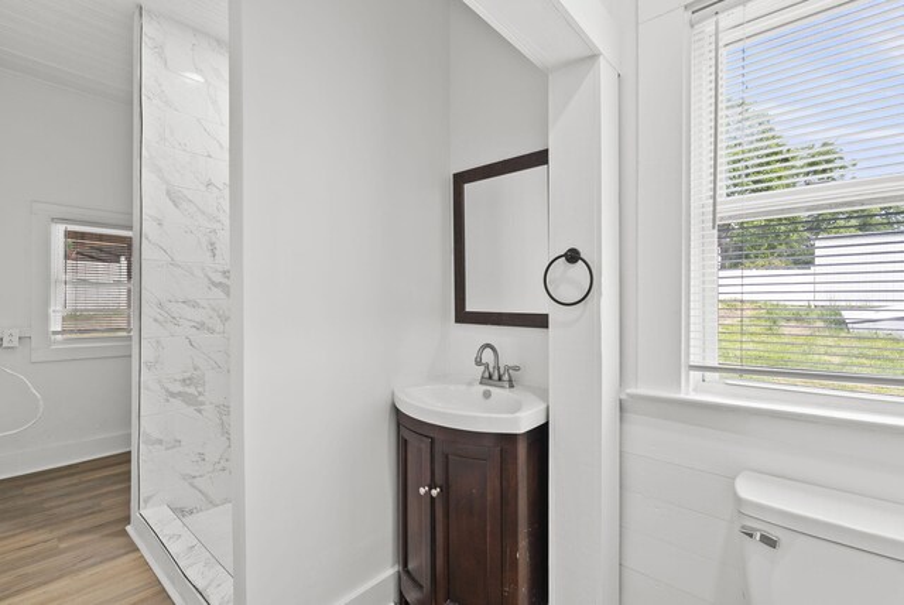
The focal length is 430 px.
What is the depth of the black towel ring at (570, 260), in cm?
138.1
